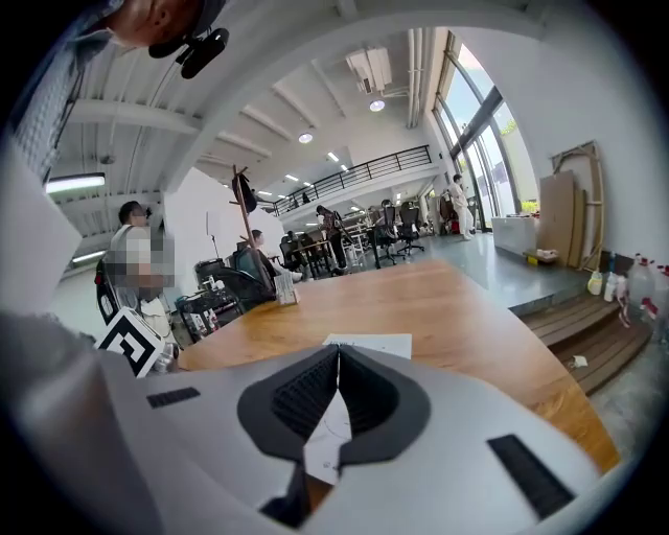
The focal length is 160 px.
Query: Relative to the camera, is the point at column 386, row 222 farther off than the point at column 205, row 164? Answer yes or no.
Result: No
Query: How far off is the point at column 320, row 315 from whoever took this picture?
Result: Measured from the camera, the point at column 320, row 315 is 0.53 metres away.
Query: Quick one: depth of the point at column 254, row 248?
Result: The depth of the point at column 254, row 248 is 0.99 metres.
